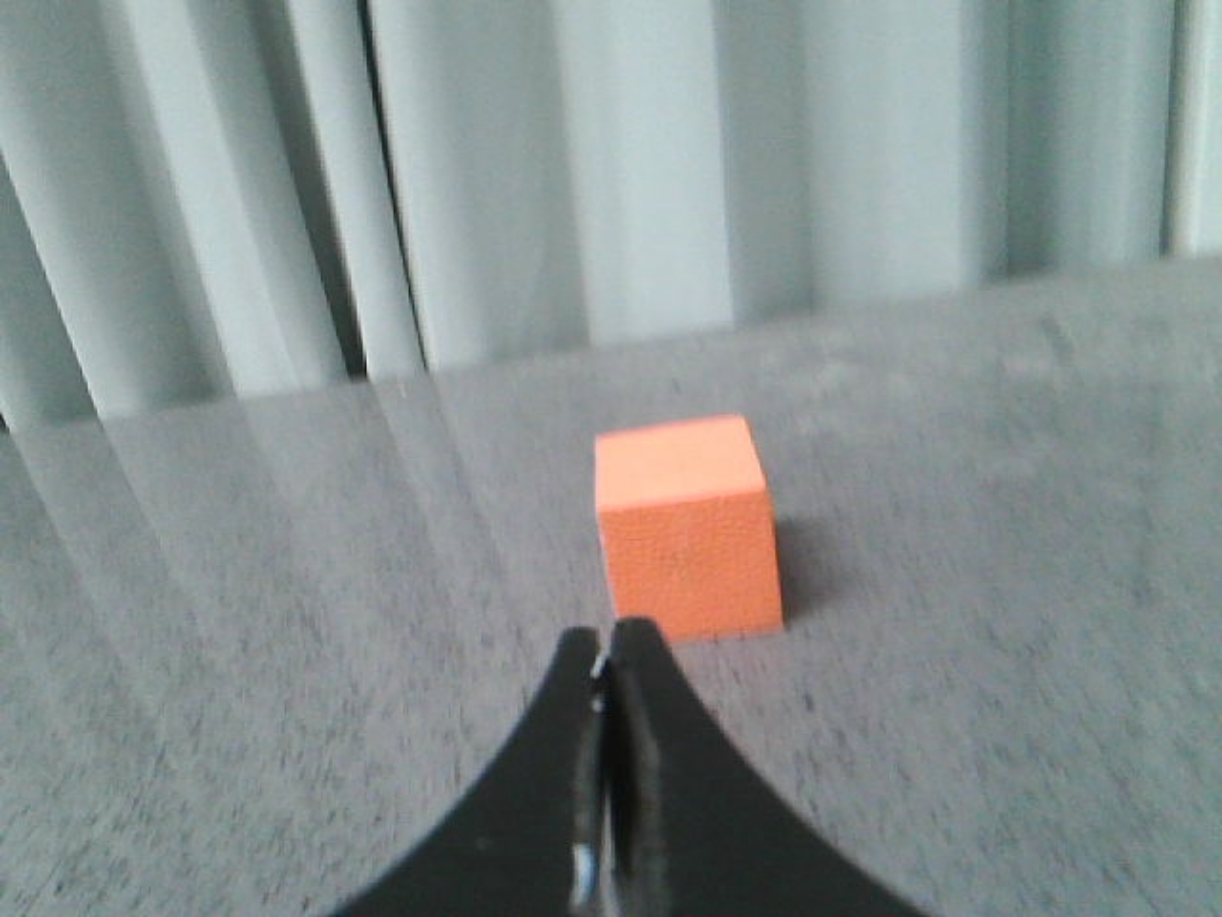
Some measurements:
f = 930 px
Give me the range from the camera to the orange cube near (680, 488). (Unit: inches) About 12.9 in
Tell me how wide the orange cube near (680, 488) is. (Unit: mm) About 60 mm
